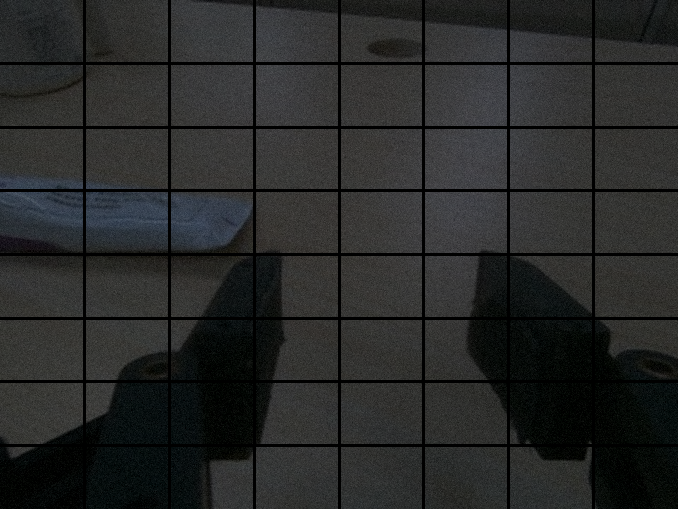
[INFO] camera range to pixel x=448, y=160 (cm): 24
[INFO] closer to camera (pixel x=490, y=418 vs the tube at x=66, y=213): pixel x=490, y=418
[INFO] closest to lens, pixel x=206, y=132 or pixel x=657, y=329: pixel x=657, y=329
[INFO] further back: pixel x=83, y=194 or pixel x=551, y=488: pixel x=83, y=194
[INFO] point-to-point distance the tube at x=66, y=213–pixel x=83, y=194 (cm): 1
